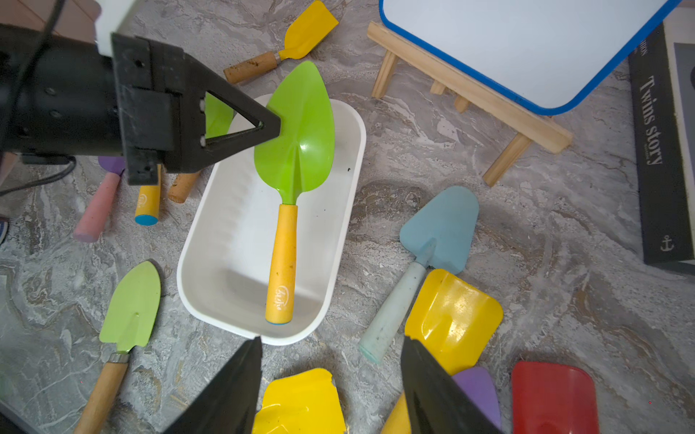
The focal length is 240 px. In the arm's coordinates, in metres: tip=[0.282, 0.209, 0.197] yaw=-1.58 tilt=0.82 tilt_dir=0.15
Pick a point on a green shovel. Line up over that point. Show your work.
Green shovel: pixel (293, 160)
Where the gripper would land: (363, 323)
Error right in the image ≈ -0.048 m
Error up in the image ≈ 0.126 m
Image right, in the arm's axes = (cos(yaw), sin(yaw)) = (cos(-1.58), sin(-1.58)) = (-0.009, -1.000)
Image up, in the arm's axes = (-sin(yaw), cos(yaw)) = (1.000, -0.009)
Move = error right × image right + error up × image up = -0.048 × (-0.009, -1.000) + 0.126 × (1.000, -0.009) = (0.126, 0.047) m
Target = tip + move = (0.282, 0.209) + (0.126, 0.047) = (0.408, 0.256) m
Distance to move = √(0.126² + 0.047²) = 0.134 m
Lined up before moving (within 0.02 m)? 0.134 ≥ 0.02, so no
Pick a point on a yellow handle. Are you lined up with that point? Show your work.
Yellow handle: pixel (283, 266)
Where the gripper would land: (363, 323)
Error right in the image ≈ -0.058 m
Error up in the image ≈ 0.045 m
Image right, in the arm's axes = (cos(yaw), sin(yaw)) = (cos(-1.58), sin(-1.58)) = (-0.009, -1.000)
Image up, in the arm's axes = (-sin(yaw), cos(yaw)) = (1.000, -0.009)
Move = error right × image right + error up × image up = -0.058 × (-0.009, -1.000) + 0.045 × (1.000, -0.009) = (0.046, 0.058) m
Target = tip + move = (0.282, 0.209) + (0.046, 0.058) = (0.328, 0.267) m
Distance to move = √(0.046² + 0.058²) = 0.074 m
Lined up (within 0.02 m)? 0.074 ≥ 0.02, so no
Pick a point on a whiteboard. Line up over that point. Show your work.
Whiteboard: pixel (541, 49)
Where the gripper would land: (363, 323)
Error right in the image ≈ 0.157 m
Error up in the image ≈ 0.199 m
Image right, in the arm's axes = (cos(yaw), sin(yaw)) = (cos(-1.58), sin(-1.58)) = (-0.009, -1.000)
Image up, in the arm's axes = (-sin(yaw), cos(yaw)) = (1.000, -0.009)
Move = error right × image right + error up × image up = 0.157 × (-0.009, -1.000) + 0.199 × (1.000, -0.009) = (0.198, -0.159) m
Target = tip + move = (0.282, 0.209) + (0.198, -0.159) = (0.480, 0.050) m
Distance to move = √(0.198² + (-0.159)²) = 0.254 m
Lined up before moving (within 0.02 m)? 0.254 ≥ 0.02, so no
